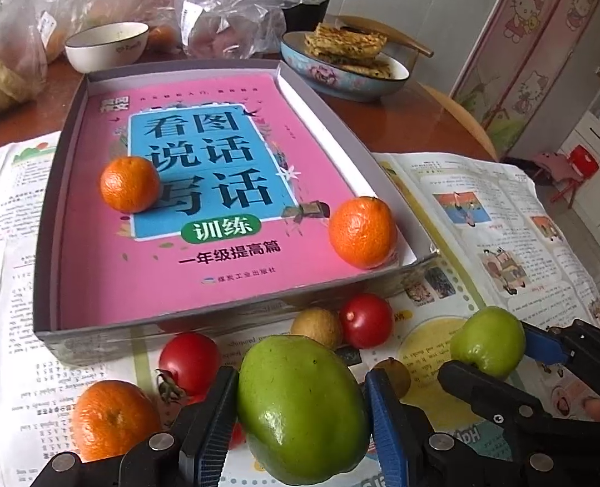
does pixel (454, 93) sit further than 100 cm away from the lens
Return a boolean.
true
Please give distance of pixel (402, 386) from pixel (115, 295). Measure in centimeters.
16.2 cm
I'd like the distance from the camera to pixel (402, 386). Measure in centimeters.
16.1 cm
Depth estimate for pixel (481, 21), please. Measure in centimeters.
120.5 cm
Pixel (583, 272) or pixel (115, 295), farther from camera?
pixel (583, 272)
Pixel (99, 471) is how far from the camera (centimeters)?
6.1 cm
